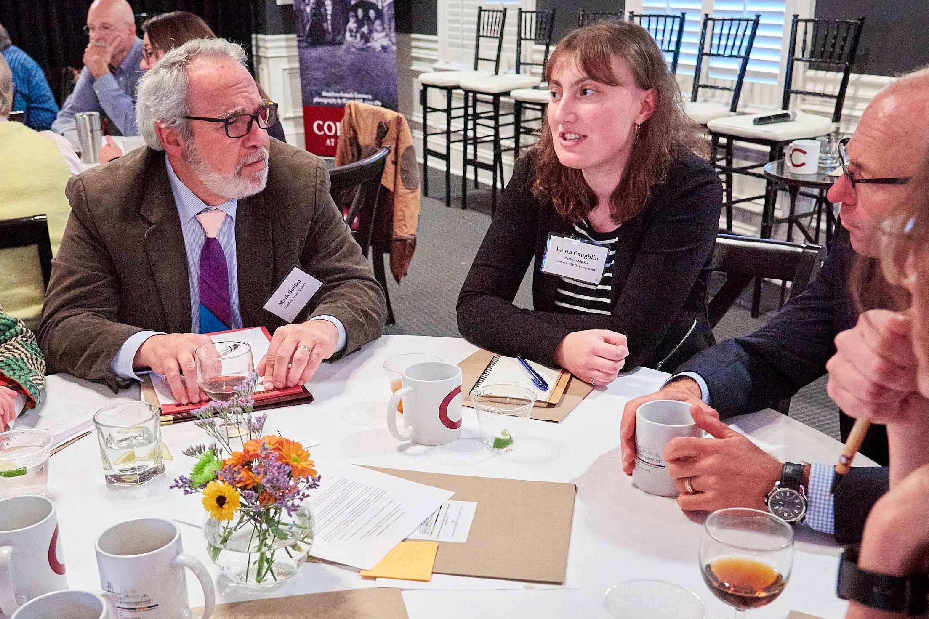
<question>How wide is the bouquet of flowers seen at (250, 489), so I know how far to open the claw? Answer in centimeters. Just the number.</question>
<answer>11.5</answer>
